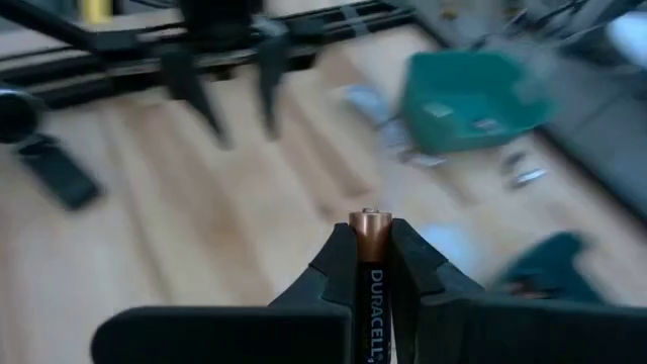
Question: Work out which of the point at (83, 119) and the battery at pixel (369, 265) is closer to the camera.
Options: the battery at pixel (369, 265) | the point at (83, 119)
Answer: the battery at pixel (369, 265)

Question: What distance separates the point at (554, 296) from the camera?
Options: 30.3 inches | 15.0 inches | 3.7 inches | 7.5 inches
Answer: 15.0 inches

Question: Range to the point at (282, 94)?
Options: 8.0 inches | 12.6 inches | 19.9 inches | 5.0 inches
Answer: 19.9 inches

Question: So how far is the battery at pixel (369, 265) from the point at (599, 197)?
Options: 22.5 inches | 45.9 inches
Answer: 22.5 inches

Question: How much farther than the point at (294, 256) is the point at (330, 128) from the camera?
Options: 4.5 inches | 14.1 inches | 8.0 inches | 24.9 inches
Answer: 4.5 inches

